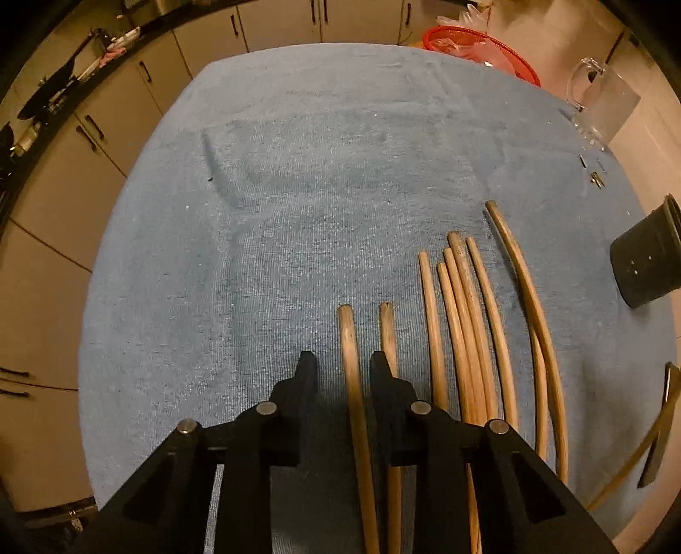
Q1. Give the range difference of the blue cloth near [298, 192] relative to the spot at pixel [439, 333].
A) 2.9 cm B) 1.5 cm
A1. A) 2.9 cm

Q2. Give the range difference of the spot at pixel [259, 252] relative to the spot at pixel [212, 385].
A) 4.7 cm B) 2.3 cm C) 1.1 cm
A2. B) 2.3 cm

Q3. Give the range difference of the spot at pixel [254, 177] relative to the spot at pixel [331, 419].
A) 1.6 cm B) 2.7 cm C) 4.5 cm
A3. C) 4.5 cm

